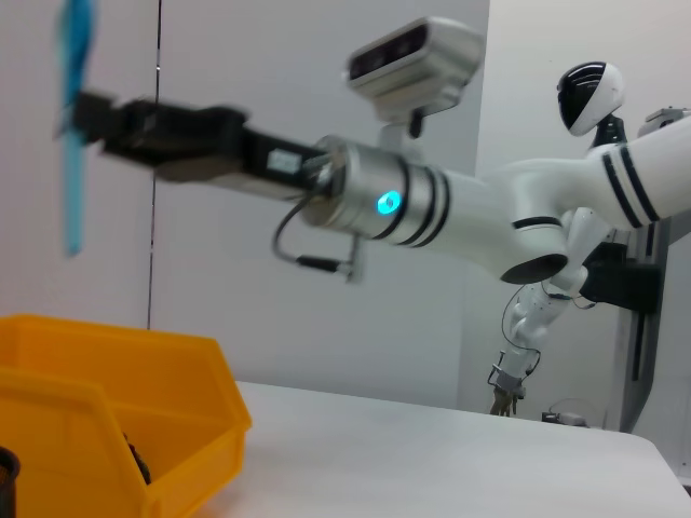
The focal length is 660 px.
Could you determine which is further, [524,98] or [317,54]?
[524,98]

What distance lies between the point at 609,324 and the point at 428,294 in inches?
67.40

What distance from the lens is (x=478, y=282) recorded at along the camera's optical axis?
2.30 m

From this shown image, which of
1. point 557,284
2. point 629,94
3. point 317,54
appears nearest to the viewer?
point 317,54

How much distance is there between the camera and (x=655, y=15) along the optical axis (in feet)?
7.18

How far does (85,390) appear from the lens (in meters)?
0.38

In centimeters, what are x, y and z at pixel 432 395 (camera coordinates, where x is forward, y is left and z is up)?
(78.9, -11.2, -16.0)

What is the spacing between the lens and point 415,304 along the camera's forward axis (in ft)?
2.58

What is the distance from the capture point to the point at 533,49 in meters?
2.23

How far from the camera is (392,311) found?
79.1 cm

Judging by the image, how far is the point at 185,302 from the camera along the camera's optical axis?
83.3 cm

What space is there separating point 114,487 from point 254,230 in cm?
46.3

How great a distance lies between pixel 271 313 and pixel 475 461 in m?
0.32

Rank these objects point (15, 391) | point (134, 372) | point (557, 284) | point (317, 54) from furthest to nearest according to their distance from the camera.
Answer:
point (557, 284), point (317, 54), point (134, 372), point (15, 391)

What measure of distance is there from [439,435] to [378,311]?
0.18 metres

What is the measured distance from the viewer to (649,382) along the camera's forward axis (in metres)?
1.94

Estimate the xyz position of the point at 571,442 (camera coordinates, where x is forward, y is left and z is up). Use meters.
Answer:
(0.666, -0.234, -0.182)

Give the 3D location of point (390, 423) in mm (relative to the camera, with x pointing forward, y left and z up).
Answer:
(688, -54, -169)

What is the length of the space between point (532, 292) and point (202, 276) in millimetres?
1173

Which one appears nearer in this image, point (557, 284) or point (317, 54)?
point (317, 54)

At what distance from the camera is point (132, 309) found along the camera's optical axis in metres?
0.83

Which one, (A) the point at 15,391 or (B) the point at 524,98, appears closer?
(A) the point at 15,391

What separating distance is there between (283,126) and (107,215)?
0.25 metres
